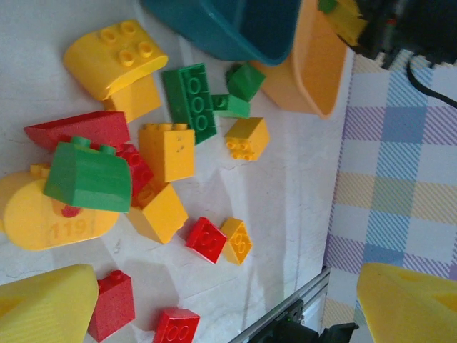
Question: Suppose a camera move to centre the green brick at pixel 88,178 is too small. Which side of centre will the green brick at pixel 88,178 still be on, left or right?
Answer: left

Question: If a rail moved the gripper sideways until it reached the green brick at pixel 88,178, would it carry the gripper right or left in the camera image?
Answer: left

